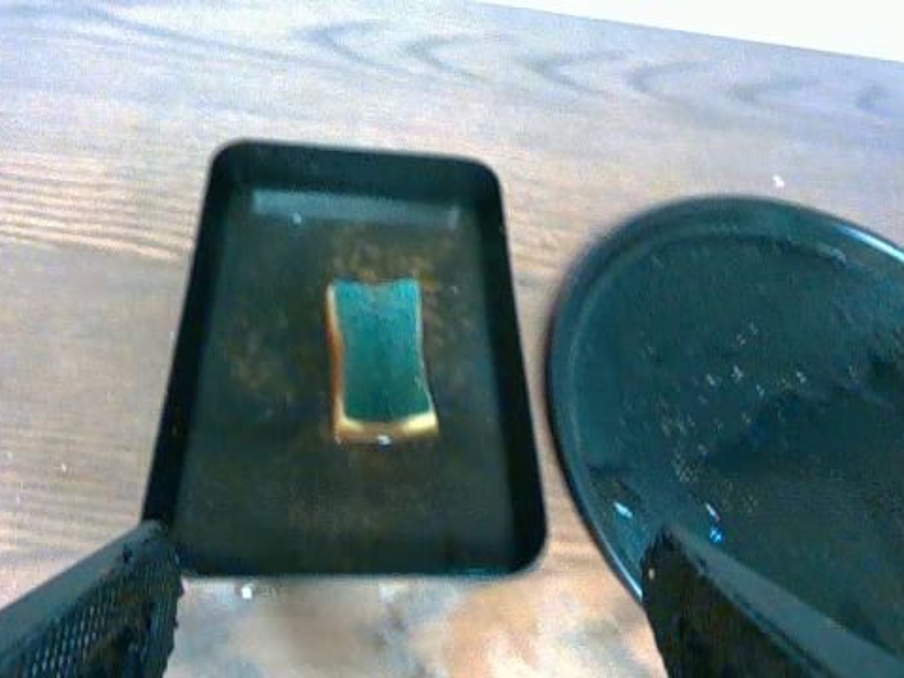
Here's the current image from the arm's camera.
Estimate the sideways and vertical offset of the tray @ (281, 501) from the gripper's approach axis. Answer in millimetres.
66 mm to the left; 139 mm down
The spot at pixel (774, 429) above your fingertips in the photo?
yes
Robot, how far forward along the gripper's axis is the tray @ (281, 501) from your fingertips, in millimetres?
173 mm
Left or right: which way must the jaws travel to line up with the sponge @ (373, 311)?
left
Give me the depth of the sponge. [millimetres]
341 mm
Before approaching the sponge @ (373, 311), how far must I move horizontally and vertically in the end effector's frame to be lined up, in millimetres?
21 mm to the left; 64 mm down
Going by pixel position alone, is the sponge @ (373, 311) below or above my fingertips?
above
